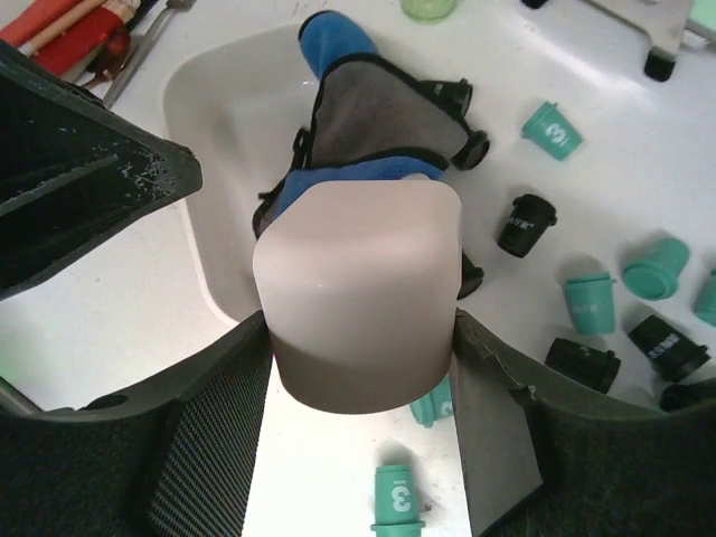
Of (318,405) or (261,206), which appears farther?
(261,206)

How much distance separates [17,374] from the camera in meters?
0.357

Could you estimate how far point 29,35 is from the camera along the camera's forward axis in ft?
1.380

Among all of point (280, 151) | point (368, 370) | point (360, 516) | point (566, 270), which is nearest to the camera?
point (368, 370)

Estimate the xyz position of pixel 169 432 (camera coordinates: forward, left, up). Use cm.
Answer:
(7.1, 3.1, -2.6)

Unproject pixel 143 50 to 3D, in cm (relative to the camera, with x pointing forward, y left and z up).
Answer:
(43.8, 21.9, 22.2)

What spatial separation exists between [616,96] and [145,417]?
450 millimetres

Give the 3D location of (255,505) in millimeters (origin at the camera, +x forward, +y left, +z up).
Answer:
(316, 77, -170)

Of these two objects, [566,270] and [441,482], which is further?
[566,270]

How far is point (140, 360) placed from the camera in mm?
352

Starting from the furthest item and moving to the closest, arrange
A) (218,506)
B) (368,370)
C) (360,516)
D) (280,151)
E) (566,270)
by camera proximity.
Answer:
(280,151) > (566,270) > (360,516) > (368,370) > (218,506)

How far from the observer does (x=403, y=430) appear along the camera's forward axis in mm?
324

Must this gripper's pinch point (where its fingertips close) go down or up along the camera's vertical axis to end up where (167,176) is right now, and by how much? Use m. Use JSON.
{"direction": "up", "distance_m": 0.051}

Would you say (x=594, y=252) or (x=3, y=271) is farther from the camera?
(x=594, y=252)

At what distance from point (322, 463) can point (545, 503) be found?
277 mm

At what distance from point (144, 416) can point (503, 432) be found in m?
0.067

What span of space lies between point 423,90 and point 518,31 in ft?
0.545

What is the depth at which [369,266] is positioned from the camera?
110 millimetres

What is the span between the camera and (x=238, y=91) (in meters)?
0.398

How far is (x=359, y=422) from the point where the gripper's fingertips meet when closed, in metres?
0.202

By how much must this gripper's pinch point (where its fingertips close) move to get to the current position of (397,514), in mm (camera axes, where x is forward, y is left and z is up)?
(130, -29, -138)

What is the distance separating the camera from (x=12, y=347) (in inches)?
14.30

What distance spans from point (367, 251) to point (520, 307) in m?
0.263

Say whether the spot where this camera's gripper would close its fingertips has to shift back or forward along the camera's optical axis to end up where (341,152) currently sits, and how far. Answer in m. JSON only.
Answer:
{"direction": "forward", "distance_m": 0.180}

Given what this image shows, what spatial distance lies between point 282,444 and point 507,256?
0.228m

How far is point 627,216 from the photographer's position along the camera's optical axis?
1.168 feet

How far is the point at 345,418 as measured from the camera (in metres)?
0.329
